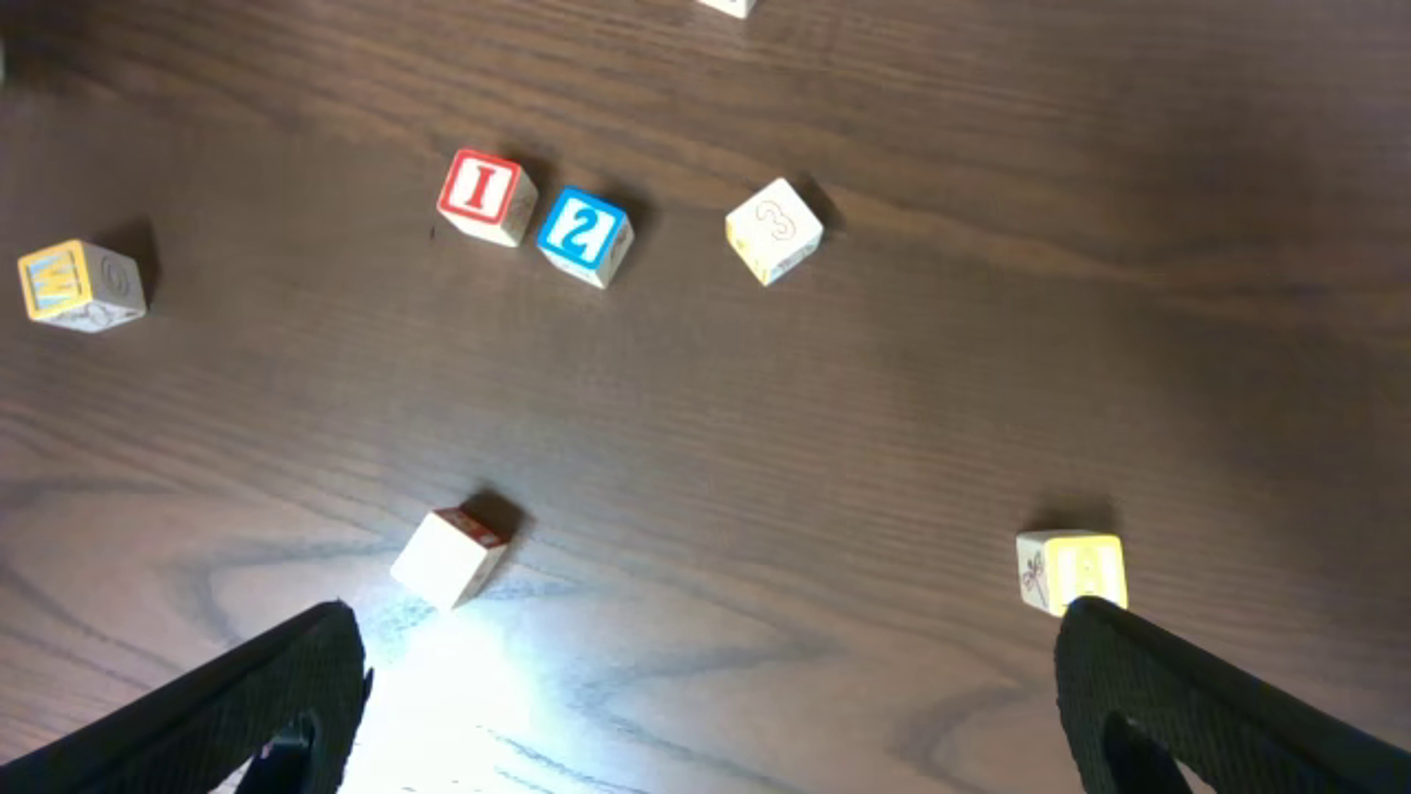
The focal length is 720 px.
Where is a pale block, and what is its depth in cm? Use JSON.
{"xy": [1070, 559], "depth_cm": 28.0}
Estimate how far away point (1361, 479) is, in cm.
30.7
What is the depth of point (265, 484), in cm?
33.0
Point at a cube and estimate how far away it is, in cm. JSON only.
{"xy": [488, 201], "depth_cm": 30.9}
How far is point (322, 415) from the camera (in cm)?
33.2
